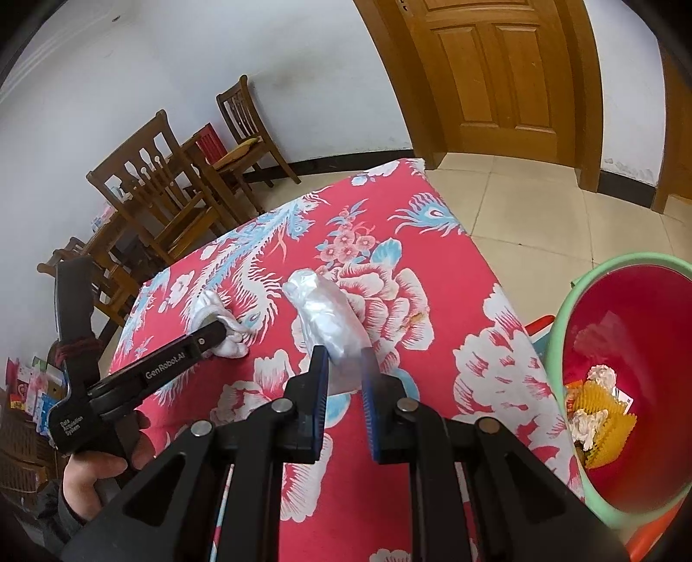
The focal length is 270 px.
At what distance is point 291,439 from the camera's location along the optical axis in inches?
2.69

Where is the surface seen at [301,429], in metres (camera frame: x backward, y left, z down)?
(-0.072, 0.013, 0.043)

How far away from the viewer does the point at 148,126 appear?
68.8 centimetres

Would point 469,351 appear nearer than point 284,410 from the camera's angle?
No

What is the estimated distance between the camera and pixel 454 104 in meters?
1.076

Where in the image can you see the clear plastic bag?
(325, 318)

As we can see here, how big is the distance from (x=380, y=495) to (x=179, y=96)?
9.493 feet

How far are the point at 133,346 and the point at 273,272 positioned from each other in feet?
0.966

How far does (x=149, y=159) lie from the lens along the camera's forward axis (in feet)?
2.633

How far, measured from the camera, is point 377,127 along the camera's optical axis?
127.1 centimetres

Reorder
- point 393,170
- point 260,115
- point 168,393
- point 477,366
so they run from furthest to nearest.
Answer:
point 260,115 > point 393,170 > point 168,393 > point 477,366

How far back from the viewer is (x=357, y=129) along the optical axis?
135.0 cm

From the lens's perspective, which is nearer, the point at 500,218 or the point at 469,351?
the point at 469,351

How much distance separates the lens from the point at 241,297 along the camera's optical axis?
10.93 inches

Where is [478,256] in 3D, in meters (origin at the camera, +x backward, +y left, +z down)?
(-0.192, -0.107, -0.024)

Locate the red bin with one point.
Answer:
(640, 346)

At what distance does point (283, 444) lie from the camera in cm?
6.6

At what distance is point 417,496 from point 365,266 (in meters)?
0.199

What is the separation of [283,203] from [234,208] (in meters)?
0.441
